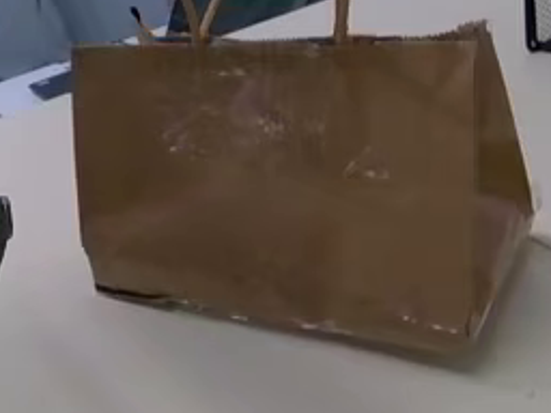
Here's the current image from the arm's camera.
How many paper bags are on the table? There is one paper bag on the table.
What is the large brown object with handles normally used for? It is normally used for carrying shopping or other items.
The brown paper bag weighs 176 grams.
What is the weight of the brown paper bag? 176 grams
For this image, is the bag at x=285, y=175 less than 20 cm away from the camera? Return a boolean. False
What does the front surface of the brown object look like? It is mostly plain brown with creases and some shiny, whitish patches.
